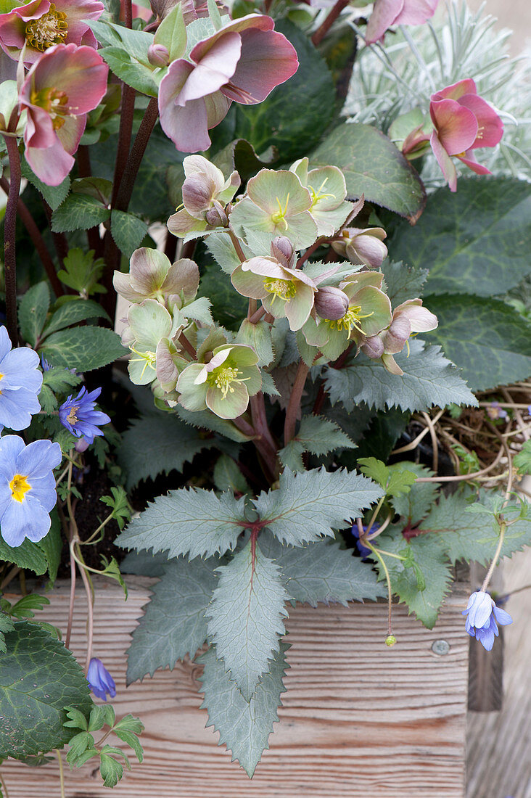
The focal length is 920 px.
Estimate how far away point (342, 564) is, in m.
0.67
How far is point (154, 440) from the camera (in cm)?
74.8
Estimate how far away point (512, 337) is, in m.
0.77
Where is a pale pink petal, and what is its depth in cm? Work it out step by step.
Location: (261, 65)
Edge pixels: (236, 101), (283, 35)
Size in the image = sqrt((283 - 236)^2 + (101 - 35)^2) = 81 px
Physical size: about 4.9 cm
Distance = focal length * physical size / size in the image = 920 * 4.9 / 81 = 55.7 cm
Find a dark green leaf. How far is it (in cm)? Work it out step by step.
Location: (395, 389)
Edge pixels: (325, 384), (462, 381)
Size in the image = sqrt((462 - 325)^2 + (384 - 381)^2) = 137 px
Physical size: about 9.7 cm
Distance = focal length * physical size / size in the image = 920 * 9.7 / 137 = 65.1 cm
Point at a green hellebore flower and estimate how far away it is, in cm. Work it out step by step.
Location: (276, 209)
Edge pixels: (239, 200), (315, 222)
Size in the image = sqrt((315 - 239)^2 + (222 - 200)^2) = 79 px
Physical size: about 4.6 cm
Distance = focal length * physical size / size in the image = 920 * 4.6 / 79 = 53.6 cm
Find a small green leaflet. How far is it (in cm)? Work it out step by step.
Location: (248, 615)
Edge pixels: (244, 696), (252, 542)
Size in the image = sqrt((252 - 244)^2 + (696 - 542)^2) = 154 px
Physical size: about 10.3 cm
Distance = focal length * physical size / size in the image = 920 * 10.3 / 154 = 61.5 cm
